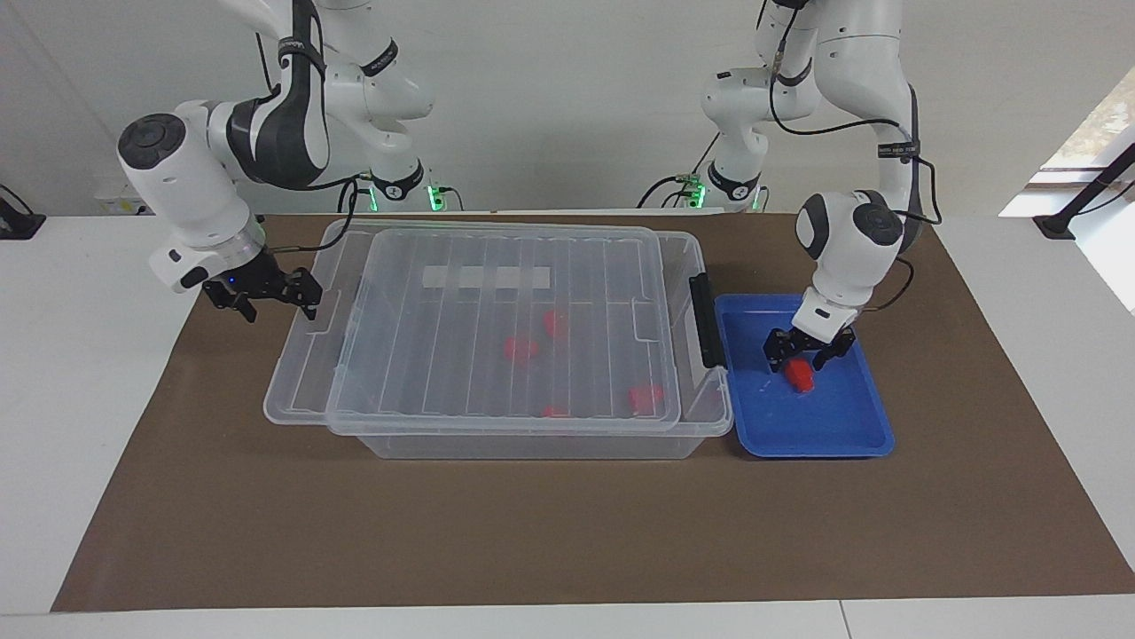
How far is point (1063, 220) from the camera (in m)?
1.249
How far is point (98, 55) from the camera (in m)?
1.523
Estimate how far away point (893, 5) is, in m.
0.735
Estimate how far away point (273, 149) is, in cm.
63.2
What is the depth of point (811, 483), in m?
0.892
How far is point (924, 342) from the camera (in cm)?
106.6
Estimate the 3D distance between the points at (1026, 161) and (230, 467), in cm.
259.3
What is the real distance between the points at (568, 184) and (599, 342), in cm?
124.5
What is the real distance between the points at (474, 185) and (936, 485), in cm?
160.4
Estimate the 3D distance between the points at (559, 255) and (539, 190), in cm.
111.5
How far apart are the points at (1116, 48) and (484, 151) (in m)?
1.962
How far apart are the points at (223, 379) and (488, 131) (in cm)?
113.2
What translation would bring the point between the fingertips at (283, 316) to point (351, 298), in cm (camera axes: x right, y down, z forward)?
9.9, -2.9, 2.1
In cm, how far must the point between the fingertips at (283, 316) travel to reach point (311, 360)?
11.0
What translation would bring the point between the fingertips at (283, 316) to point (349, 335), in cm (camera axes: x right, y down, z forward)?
11.1, 2.9, -1.6
